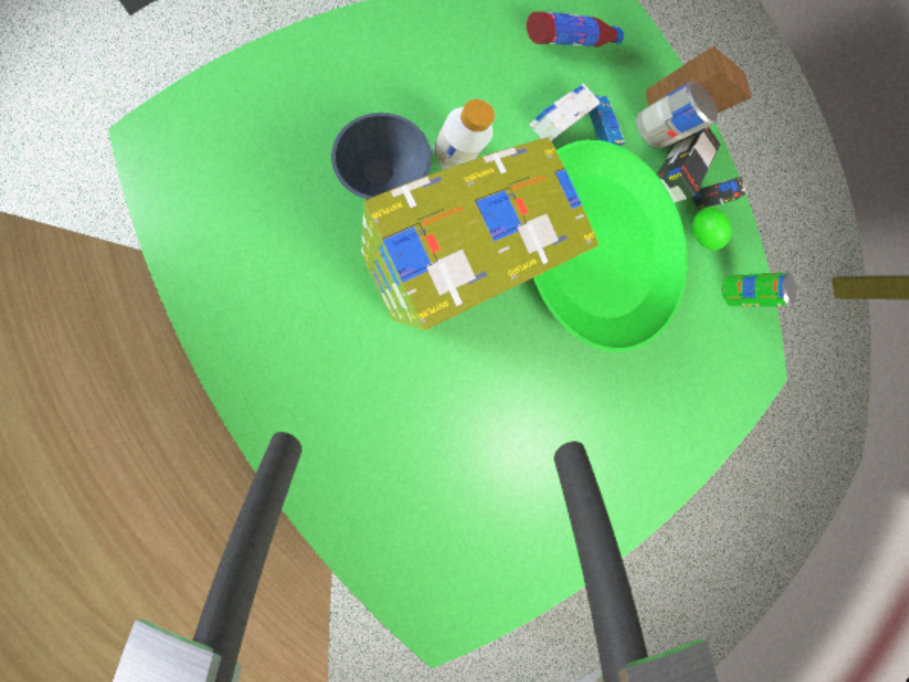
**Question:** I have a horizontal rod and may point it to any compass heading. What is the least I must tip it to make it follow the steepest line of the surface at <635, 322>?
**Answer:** 32 deg

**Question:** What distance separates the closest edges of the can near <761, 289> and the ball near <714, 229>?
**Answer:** 6.9 cm

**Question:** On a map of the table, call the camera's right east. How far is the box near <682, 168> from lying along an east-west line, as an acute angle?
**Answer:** 47 deg

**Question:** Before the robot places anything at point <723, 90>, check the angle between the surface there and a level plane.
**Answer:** 90 deg

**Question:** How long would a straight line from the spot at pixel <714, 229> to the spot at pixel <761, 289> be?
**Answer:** 12.6 cm

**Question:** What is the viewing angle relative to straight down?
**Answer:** 15 deg

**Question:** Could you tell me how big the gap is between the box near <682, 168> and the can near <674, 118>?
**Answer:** 1.7 cm

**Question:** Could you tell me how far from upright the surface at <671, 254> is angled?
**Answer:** 55 deg

